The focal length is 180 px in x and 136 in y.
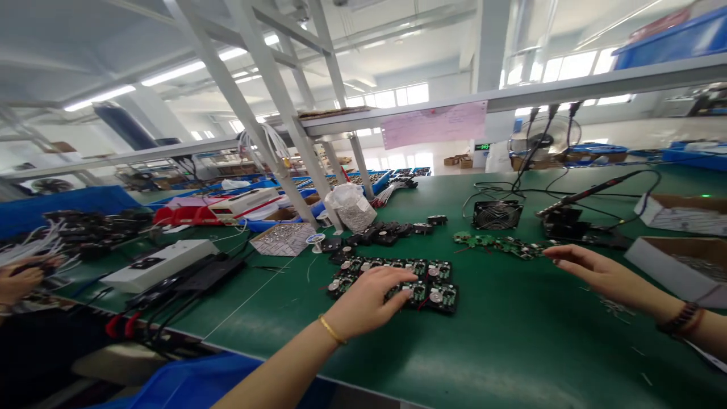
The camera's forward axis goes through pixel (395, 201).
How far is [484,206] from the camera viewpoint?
55.5 centimetres

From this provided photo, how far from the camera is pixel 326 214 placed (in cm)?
72.6

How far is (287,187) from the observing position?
0.607 meters

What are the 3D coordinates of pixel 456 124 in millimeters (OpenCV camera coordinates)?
(136, -226, 405)

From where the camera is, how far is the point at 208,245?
636mm

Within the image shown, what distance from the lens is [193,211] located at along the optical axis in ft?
3.082

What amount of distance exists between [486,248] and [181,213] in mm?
1435

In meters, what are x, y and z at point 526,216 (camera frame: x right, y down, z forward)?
(0.472, 0.073, 0.656)

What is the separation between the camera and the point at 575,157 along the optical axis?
118.67 inches

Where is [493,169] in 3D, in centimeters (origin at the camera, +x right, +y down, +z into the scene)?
(164.9, -70.5, 305.5)

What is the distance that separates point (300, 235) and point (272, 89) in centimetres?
52.3

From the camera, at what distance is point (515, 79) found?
363mm

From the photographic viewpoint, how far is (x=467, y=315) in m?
0.363

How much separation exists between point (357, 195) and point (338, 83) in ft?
1.809

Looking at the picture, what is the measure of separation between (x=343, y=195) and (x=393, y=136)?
1.057 ft

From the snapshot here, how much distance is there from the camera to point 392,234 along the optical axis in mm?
585
